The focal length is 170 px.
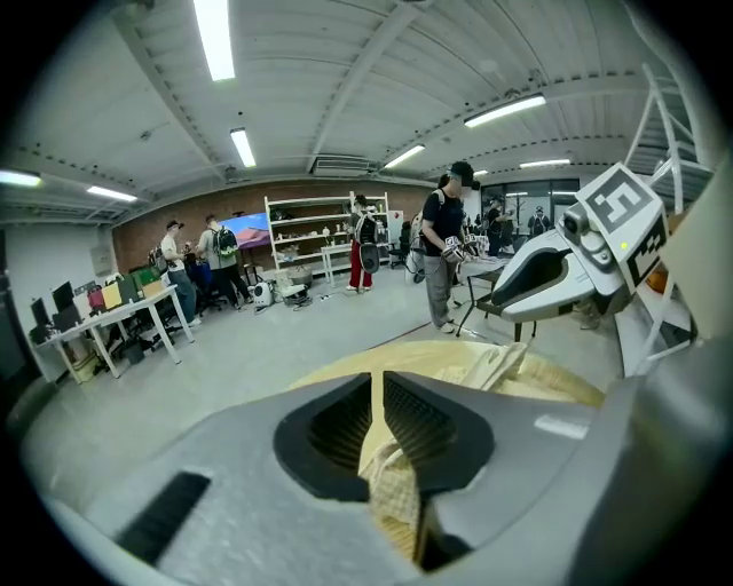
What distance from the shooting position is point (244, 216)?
319.9cm

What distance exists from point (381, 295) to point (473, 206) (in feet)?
16.308

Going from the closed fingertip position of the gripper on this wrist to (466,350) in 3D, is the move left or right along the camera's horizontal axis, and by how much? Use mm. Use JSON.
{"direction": "right", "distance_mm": 179}

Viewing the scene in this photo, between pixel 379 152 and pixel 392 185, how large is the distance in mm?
1444

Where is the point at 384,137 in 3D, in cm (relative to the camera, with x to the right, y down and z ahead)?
(21.4, -305.8, 283.4)

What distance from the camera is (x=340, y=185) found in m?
4.225

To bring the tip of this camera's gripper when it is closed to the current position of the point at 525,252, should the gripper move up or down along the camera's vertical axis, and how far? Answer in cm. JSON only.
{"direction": "up", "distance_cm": 9.7}

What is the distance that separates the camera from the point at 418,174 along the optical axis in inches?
193.48

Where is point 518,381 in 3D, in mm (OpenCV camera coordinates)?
(228, 148, 205)

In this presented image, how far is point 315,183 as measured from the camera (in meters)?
3.929

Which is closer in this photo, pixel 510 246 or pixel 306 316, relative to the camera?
pixel 306 316

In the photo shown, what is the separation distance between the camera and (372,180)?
4465 mm

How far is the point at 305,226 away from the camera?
394.0cm

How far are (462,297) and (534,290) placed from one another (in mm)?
2428

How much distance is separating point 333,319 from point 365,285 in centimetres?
105.3

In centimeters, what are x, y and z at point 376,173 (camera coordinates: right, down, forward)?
(7.1, -316.6, 422.1)

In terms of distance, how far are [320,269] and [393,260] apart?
2017mm

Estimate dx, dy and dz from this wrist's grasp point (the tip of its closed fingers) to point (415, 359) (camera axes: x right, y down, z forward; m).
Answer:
(0.070, 0.081, 0.195)

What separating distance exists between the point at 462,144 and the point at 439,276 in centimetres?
380.8

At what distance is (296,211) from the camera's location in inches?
150.27

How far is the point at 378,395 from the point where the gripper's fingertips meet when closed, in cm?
16.7

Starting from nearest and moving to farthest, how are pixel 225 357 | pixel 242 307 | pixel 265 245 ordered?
1. pixel 225 357
2. pixel 242 307
3. pixel 265 245

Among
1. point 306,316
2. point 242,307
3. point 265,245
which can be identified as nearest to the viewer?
point 306,316

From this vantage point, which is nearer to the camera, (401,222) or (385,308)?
(385,308)

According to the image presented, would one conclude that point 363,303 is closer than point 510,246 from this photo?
Yes

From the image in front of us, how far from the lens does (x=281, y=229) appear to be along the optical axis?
3.689 m

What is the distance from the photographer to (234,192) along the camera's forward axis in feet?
10.143
